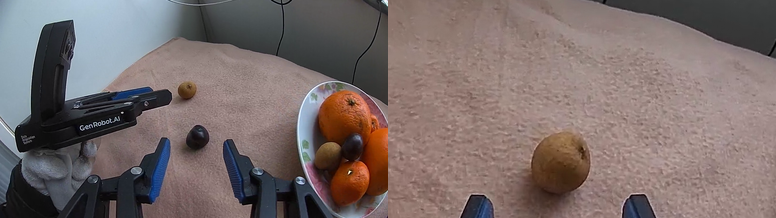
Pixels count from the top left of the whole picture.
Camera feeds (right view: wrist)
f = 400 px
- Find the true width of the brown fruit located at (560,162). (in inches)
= 1.0
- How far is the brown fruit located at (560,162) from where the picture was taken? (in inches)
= 6.1
